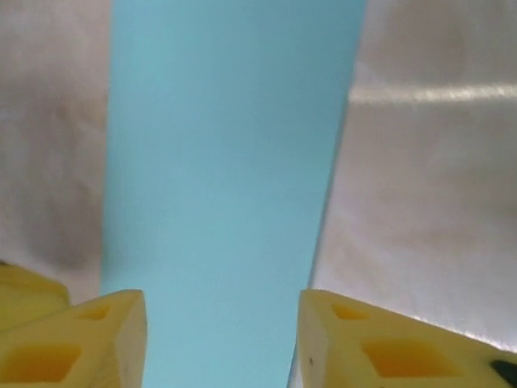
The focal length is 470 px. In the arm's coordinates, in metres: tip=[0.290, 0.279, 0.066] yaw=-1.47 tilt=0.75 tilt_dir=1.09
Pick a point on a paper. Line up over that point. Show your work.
Paper: pixel (238, 82)
Going straight down, the gripper lands at: (338, 244)
Error right in the picture ≈ -0.034 m
Error up in the picture ≈ 0.049 m
Picture right, in the arm's axes = (cos(yaw), sin(yaw)) = (cos(-1.47), sin(-1.47)) = (0.101, -0.995)
Picture up, in the arm's axes = (-sin(yaw), cos(yaw)) = (0.995, 0.101)
Move = error right × picture right + error up × picture up = -0.034 × (0.101, -0.995) + 0.049 × (0.995, 0.101) = (0.045, 0.039) m
Goal = tip + move = (0.290, 0.279) + (0.045, 0.039) = (0.335, 0.318) m
Length of the move = √(0.045² + 0.039²) = 0.060 m
Lined up before the move (within 0.02 m)? 0.060 ≥ 0.02, so no
